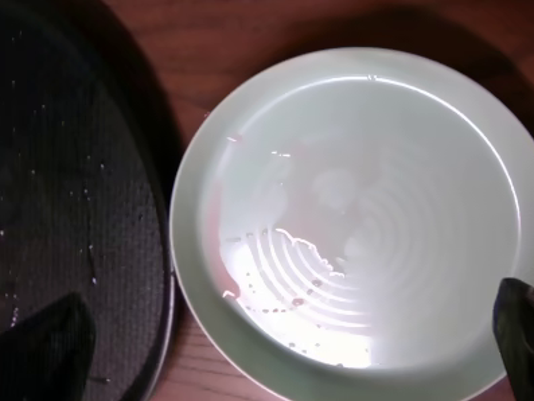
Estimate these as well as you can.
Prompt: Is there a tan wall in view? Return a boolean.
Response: false

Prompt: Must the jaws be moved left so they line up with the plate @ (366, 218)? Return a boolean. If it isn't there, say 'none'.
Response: false

